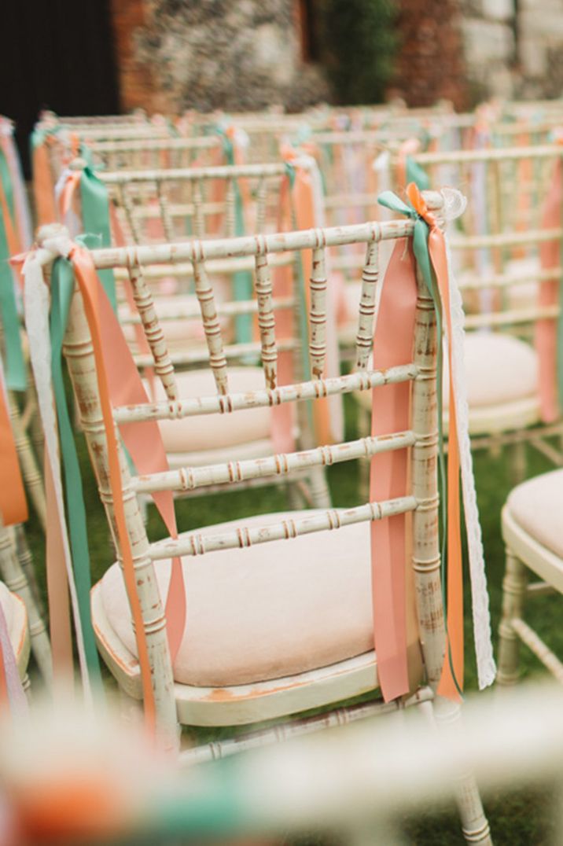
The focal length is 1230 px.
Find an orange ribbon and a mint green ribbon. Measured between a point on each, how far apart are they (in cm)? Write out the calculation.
Orange ribbon: at (453, 475), depth ~ 127.2 cm
Mint green ribbon: at (435, 299), depth ~ 120.4 cm
Gap across the image ~ 17.6 cm
Depth gap = 127.2 - 120.4 = 6.8 cm
Distance = sqrt(gap across the image**2 + depth gap**2) = sqrt(17.6**2 + 6.8**2) = 18.9 cm
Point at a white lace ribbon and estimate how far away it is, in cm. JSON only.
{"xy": [469, 477], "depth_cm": 127.3}
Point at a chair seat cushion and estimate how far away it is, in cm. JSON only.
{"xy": [266, 605], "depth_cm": 137.6}
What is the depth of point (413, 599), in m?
1.36
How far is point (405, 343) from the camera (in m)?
1.26
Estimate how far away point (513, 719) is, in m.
0.68
